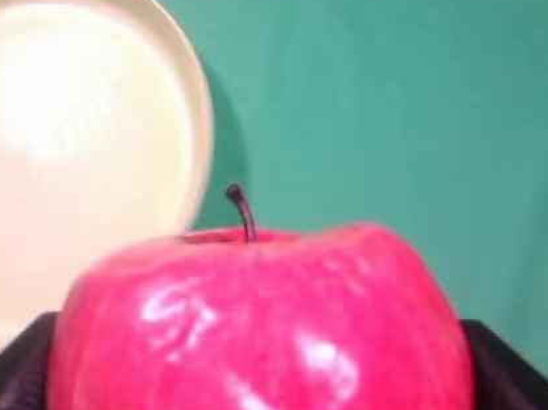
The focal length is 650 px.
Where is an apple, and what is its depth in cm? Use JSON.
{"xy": [237, 369], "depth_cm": 7.9}
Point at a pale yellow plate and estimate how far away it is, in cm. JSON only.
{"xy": [25, 110], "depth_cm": 30.6}
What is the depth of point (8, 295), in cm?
27.6
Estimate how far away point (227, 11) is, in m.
0.317
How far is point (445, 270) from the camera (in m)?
0.266
